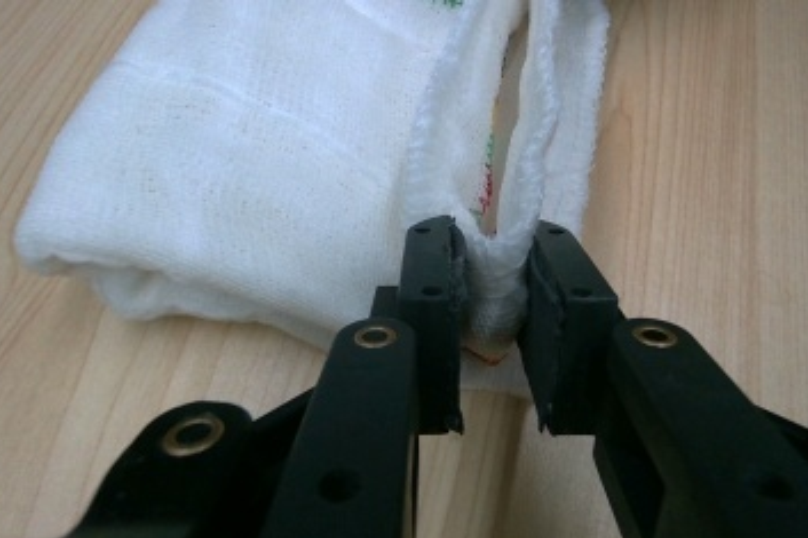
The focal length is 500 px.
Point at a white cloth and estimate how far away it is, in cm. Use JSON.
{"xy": [278, 131], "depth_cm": 11.6}
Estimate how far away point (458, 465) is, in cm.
10.9
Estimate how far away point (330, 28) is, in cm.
12.1
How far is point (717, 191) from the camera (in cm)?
13.6
